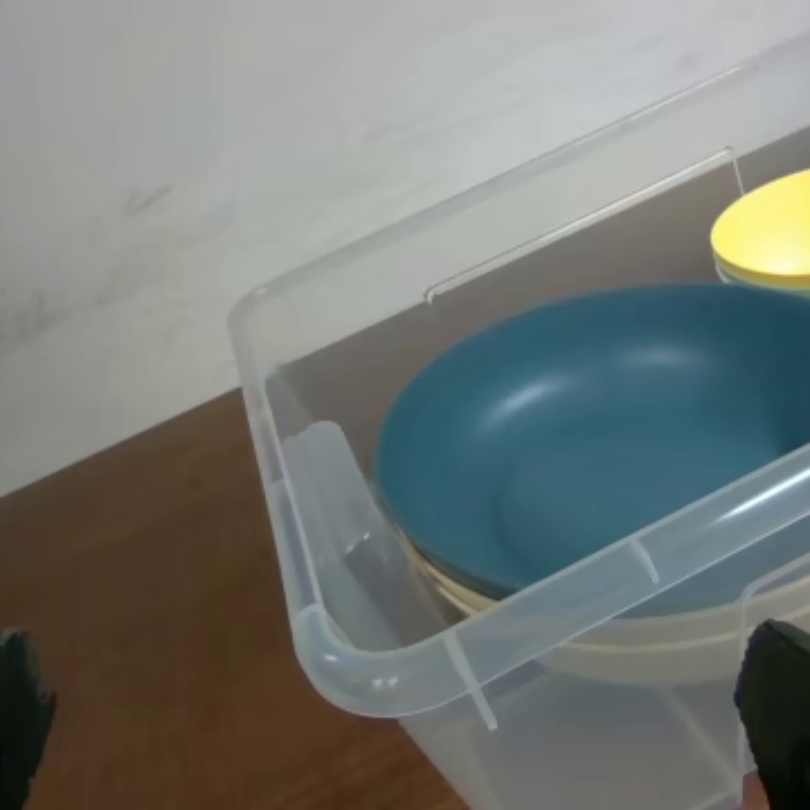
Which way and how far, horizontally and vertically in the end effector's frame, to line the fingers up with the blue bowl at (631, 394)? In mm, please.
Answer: Right 114 millimetres, down 81 millimetres
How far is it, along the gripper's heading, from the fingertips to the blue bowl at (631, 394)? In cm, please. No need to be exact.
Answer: 26 centimetres
